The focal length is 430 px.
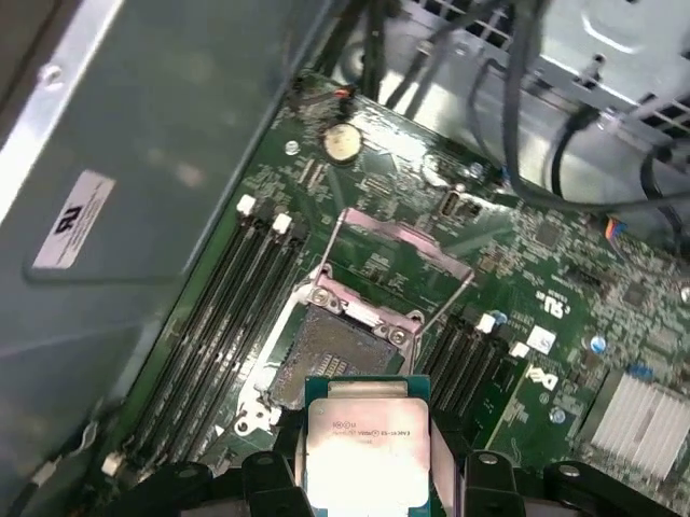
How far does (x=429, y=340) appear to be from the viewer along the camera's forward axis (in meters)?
0.233

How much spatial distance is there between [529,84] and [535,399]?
182mm

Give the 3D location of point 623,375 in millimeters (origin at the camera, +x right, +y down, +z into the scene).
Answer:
(149, 59, 224)

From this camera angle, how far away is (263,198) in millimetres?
234

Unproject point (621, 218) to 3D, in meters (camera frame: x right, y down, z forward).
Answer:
(0.161, -0.027, 0.245)

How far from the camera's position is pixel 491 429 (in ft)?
0.663

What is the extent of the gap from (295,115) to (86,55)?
0.519 ft

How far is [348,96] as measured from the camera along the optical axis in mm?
220

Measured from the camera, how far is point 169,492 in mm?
96

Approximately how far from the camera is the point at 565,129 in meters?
0.247

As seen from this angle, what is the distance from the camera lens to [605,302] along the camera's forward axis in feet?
0.768

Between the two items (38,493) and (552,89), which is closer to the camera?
(38,493)

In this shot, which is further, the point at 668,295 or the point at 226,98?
the point at 668,295

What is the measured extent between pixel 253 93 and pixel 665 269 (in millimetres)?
239

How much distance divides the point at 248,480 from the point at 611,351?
0.217 meters

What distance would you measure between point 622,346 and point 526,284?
6.3 cm

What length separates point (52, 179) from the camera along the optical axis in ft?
0.317

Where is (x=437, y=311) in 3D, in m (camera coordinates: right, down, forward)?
(0.051, 0.026, 0.233)

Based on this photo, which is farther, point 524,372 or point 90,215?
point 524,372

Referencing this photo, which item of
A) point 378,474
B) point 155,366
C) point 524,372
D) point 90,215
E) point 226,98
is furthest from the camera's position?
point 155,366

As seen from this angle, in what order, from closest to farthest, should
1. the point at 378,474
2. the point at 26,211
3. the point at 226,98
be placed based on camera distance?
the point at 26,211 → the point at 378,474 → the point at 226,98

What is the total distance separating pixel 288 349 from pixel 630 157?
0.228 metres

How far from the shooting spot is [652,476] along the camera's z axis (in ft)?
0.755
